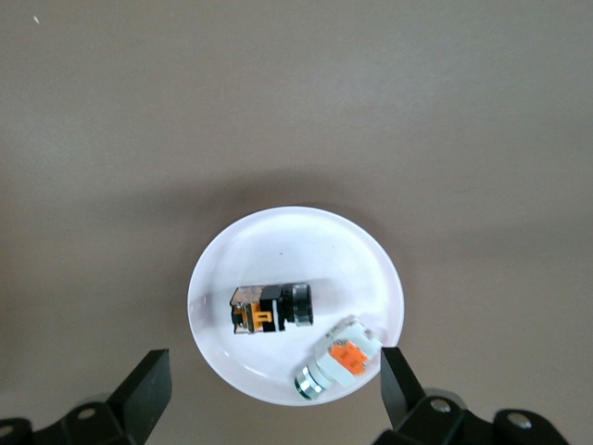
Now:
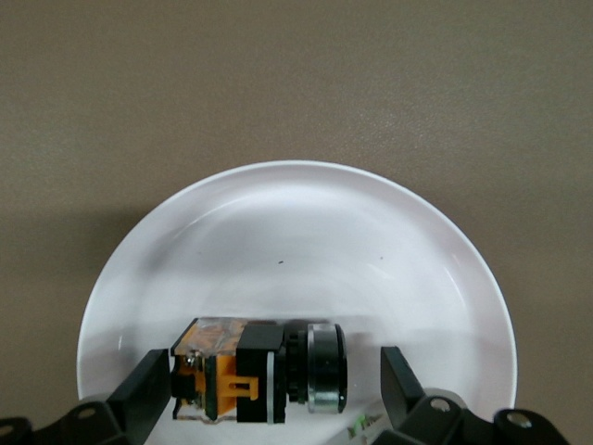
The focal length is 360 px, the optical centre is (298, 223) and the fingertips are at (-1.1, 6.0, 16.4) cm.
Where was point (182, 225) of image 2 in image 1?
[228, 241]
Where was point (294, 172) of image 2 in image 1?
[283, 210]
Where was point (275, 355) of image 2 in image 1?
[276, 301]
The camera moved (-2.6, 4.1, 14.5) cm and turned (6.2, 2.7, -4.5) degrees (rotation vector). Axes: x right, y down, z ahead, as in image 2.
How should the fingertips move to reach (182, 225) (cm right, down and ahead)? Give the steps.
Same point in image 1: (228, 241)
Lens distortion: small
Corrected for the turn = (228, 241) rotated by (-6.2, -2.7, 4.5) degrees = (207, 274)
Shift in y = 274 − 225 = 49 px
Pixels from centre = 274 − 223 = 51 px
Depth = (focal length × move down − pixels from centre × move ahead) ÷ shift = (360 × 4.1 − 51 × 14.5) ÷ 49 = (1476 − 739.5) ÷ 49 = 736.5 ÷ 49 = 15.0 cm
Right of the camera = (x − centre x) × depth ÷ focal length = (182 − 298) × 15.0 ÷ 360 = -4.8 cm
Down from the camera = (y − centre y) × depth ÷ focal length = (225 − 223) × 15.0 ÷ 360 = 0.1 cm
From the fingertips = (right, down, depth) − fingertips = (-4.8, 0.1, 15.0) − (-1.1, 6.0, 16.4) = (-3.7, -5.9, -1.4) cm
Is that point where the fingertips would close? no
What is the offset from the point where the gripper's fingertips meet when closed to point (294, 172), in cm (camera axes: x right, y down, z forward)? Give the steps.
Same point in image 1: (283, 210)
Lens distortion: small
Corrected for the turn = (283, 210) rotated by (-6.2, -2.7, 4.5) degrees = (265, 247)
Shift in y = 247 − 172 = 75 px
Pixels from centre = 247 − 223 = 24 px
Depth = (focal length × move down − pixels from centre × move ahead) ÷ shift = (360 × 4.1 − 24 × 14.5) ÷ 75 = (1476 − 348) ÷ 75 = 1128 ÷ 75 = 15.0 cm
Right of the camera = (x − centre x) × depth ÷ focal length = (294 − 298) × 15.0 ÷ 360 = -0.2 cm
Down from the camera = (y − centre y) × depth ÷ focal length = (172 − 223) × 15.0 ÷ 360 = -2.1 cm
From the fingertips = (right, down, depth) − fingertips = (-0.2, -2.1, 15.0) − (-1.1, 6.0, 16.4) = (0.9, -8.1, -1.4) cm
Is that point where the fingertips would close? no
